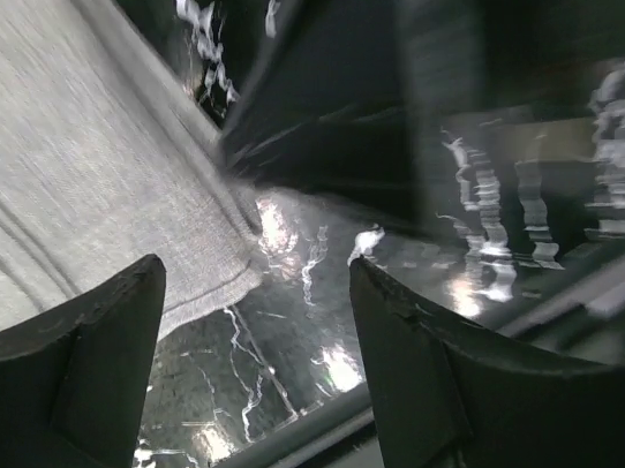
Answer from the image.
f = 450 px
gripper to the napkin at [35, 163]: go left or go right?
left
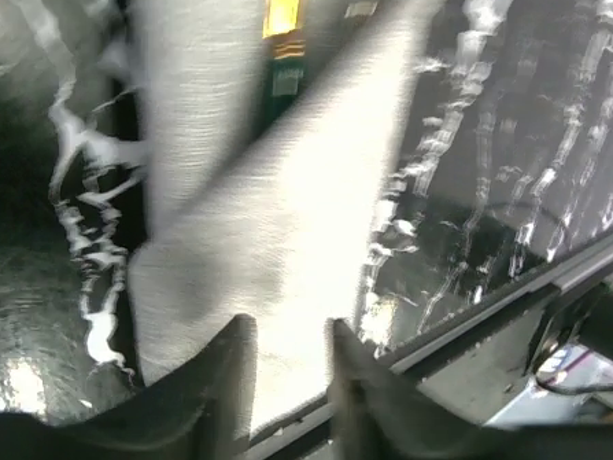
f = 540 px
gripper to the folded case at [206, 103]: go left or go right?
left
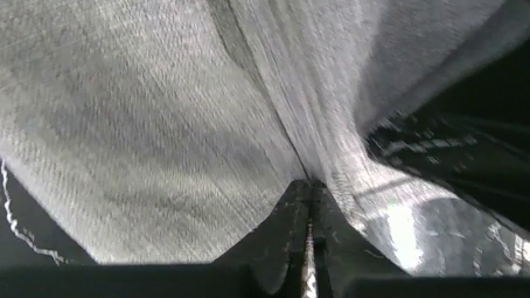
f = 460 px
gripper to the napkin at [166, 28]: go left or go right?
left
